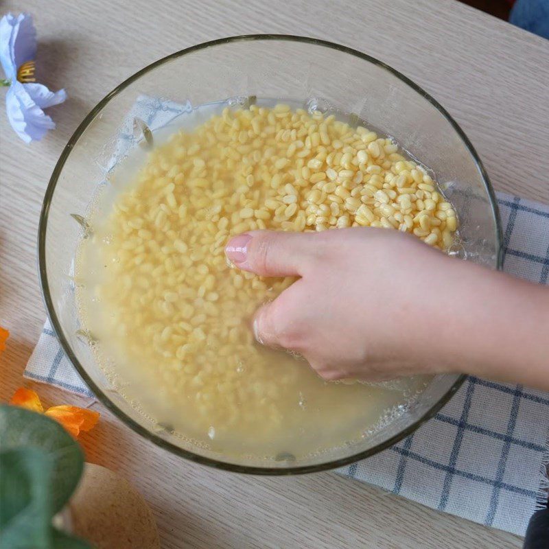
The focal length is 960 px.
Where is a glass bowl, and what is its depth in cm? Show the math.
Location: (241, 86)
Edge pixels: (42, 265), (457, 124)
Size in pixels = √((457 − 42)² + (265 − 124)²) = 438 px
Physical size ≈ 24.3 cm
Distance = focal length × physical size ÷ size in pixels = 960 × 24.3 ÷ 438 = 53.3 cm
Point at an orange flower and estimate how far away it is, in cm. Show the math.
Location: (57, 412)
Edge pixels: (13, 395), (95, 425)
Size in pixels = √((95 − 13)² + (425 − 395)²) = 87 px
Physical size ≈ 4.7 cm
Distance = focal length × physical size ÷ size in pixels = 960 × 4.7 ÷ 87 = 51.9 cm
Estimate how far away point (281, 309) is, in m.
0.460
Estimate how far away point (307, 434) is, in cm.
49.9
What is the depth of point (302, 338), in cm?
45.8
